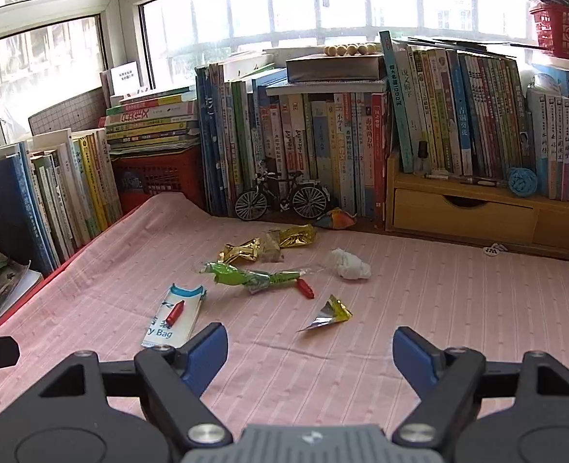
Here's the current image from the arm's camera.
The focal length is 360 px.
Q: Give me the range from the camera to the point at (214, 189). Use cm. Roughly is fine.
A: 73 cm
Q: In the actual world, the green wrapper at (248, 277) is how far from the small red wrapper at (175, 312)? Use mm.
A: 114 mm
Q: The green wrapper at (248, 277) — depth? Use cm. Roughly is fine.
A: 50 cm
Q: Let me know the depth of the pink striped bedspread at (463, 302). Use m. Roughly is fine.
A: 0.44 m
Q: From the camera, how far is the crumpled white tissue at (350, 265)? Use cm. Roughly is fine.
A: 51 cm
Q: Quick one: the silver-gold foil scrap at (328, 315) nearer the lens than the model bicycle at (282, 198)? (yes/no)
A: yes
